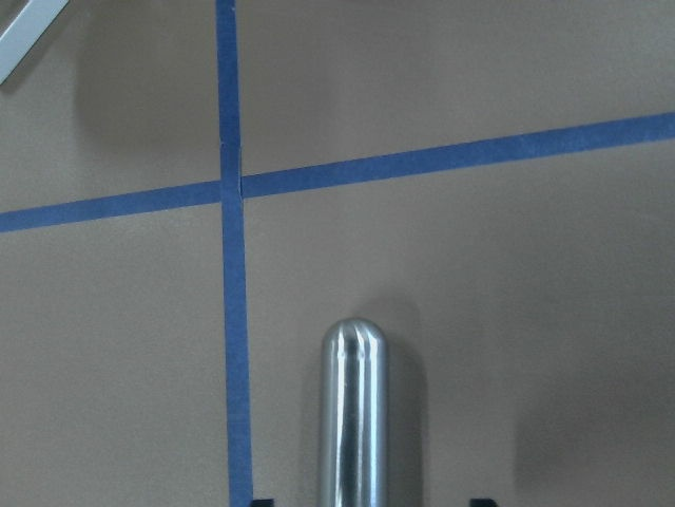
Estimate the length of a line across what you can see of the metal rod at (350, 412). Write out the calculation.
Physical size ≈ 2.2 cm
Edges: (323, 412), (386, 412)
Size in the image = 386 - 323 = 63 px
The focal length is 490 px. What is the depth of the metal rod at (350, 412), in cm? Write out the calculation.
Distance from the camera = focal length × physical size / size in the image = 490 × 2.2 / 63 = 17.1 cm
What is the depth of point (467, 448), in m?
0.171
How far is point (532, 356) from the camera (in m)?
0.171
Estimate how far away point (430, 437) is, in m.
0.174
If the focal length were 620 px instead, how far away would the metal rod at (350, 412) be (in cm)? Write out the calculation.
Distance from the camera = focal length × physical size / size in the image = 620 × 2.2 / 63 = 21.7 cm
